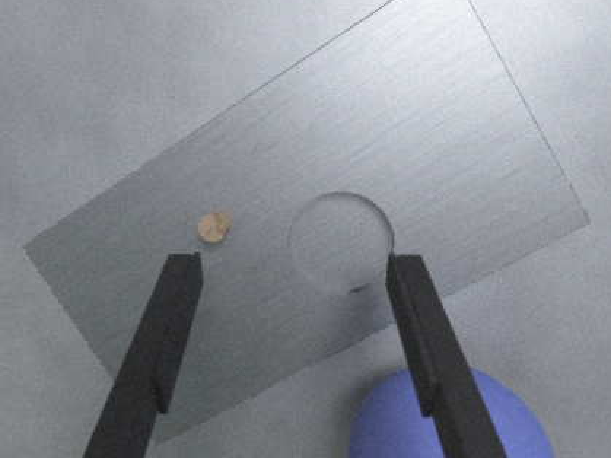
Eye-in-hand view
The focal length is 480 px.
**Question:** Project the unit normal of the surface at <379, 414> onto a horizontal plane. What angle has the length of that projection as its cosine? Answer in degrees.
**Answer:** 14 deg.

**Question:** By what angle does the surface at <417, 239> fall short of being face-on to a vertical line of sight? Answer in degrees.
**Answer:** 0 deg.

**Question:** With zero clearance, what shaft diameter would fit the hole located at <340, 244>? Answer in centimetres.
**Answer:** 3 centimetres.

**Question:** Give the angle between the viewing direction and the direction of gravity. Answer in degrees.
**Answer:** 12 deg.

